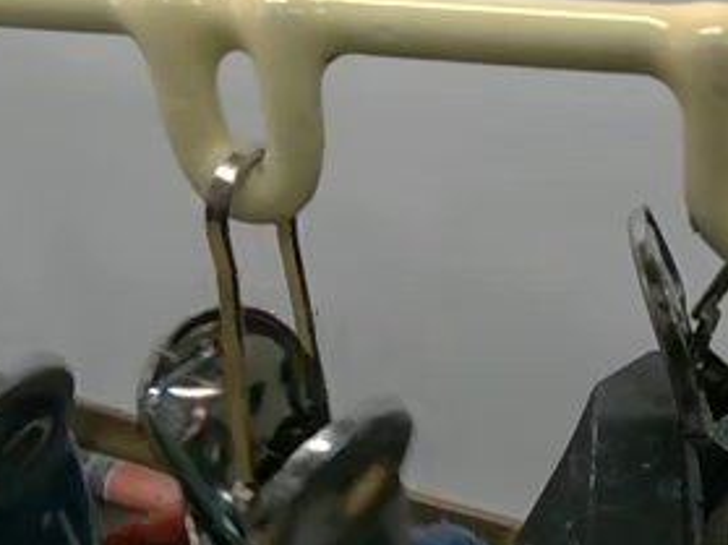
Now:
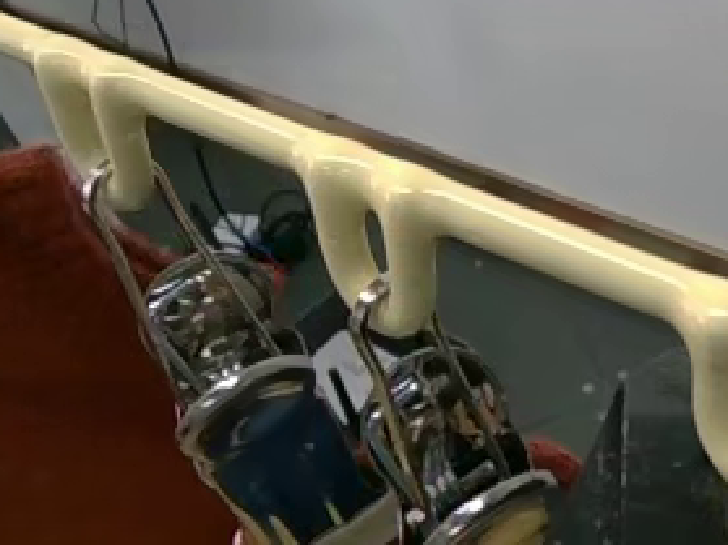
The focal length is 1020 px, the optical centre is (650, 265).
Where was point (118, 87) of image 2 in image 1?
moved
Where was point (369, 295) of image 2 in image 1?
on the gripper
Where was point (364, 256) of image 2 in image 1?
on the gripper
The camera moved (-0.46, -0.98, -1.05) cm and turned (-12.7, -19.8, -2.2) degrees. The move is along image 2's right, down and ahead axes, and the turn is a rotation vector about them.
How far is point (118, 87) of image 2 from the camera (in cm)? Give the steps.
Match in image 1: it moved, so can't triangulate
Estimated depth ≈ 10.7 cm
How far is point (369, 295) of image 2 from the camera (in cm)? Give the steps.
Match in image 1: it moves with the camera, so can't triangulate
Estimated depth ≈ 9.3 cm
